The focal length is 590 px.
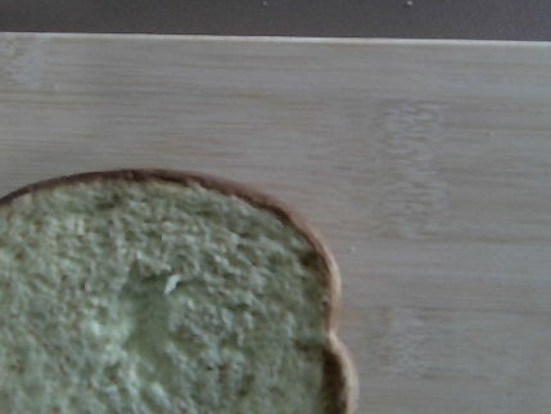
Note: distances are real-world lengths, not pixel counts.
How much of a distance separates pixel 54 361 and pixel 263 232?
6.0 centimetres

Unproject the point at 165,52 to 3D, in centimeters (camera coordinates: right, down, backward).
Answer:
(-3.1, -4.3, -16.2)

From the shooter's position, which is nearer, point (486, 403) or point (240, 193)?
point (240, 193)

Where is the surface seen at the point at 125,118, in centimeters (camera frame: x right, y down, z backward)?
(-4.2, -2.5, -16.3)

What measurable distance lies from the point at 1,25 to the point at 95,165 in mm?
59

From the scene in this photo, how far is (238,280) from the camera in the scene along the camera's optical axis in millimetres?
145

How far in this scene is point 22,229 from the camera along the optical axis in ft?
0.472

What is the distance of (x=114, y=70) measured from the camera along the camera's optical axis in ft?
0.533

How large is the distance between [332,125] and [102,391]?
3.54 inches

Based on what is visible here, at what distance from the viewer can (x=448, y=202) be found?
16.3cm

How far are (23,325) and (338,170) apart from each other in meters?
0.090

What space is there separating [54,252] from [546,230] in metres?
0.128

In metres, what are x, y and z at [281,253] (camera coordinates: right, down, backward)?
(0.001, 0.011, -0.145)

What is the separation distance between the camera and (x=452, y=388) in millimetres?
166

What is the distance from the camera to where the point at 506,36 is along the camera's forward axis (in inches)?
7.00

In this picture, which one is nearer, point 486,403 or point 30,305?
point 30,305

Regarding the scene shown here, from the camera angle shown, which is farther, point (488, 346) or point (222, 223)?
point (488, 346)

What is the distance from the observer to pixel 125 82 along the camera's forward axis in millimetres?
163

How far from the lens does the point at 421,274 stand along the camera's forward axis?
16.4 cm

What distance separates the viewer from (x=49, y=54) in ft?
0.532
